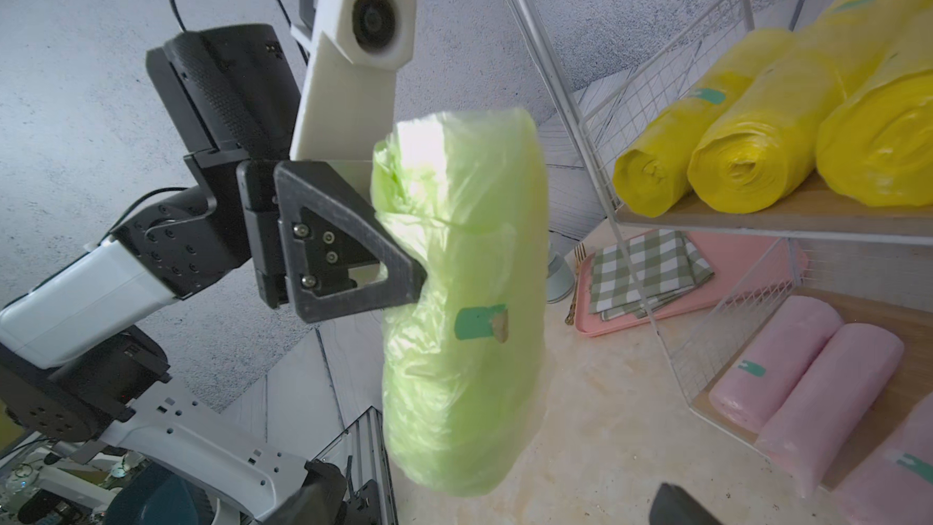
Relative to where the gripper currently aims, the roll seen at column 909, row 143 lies 15.0 centimeters to the right and 7.6 centimeters up.
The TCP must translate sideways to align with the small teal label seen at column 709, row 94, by 13.3 centimeters to the right.
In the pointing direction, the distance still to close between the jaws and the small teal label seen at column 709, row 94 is 18.4 centimeters.
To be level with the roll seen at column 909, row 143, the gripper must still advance 7.5 centimeters.
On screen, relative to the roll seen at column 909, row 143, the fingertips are lower.
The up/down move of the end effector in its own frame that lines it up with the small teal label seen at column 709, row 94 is 9.2 centimeters up.
